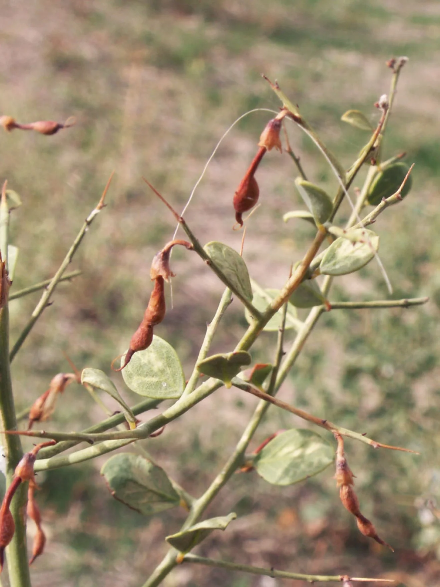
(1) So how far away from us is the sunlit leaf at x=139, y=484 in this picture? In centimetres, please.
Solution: 18.6 cm
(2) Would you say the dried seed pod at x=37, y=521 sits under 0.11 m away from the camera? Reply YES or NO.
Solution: NO
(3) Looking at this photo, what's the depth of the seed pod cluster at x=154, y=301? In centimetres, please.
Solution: 15.1 cm
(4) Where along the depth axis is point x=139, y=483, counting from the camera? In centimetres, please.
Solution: 18.6 cm
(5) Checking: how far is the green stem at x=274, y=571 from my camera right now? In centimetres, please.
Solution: 17.1 cm
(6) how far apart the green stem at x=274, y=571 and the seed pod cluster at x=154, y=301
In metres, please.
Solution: 0.057 m
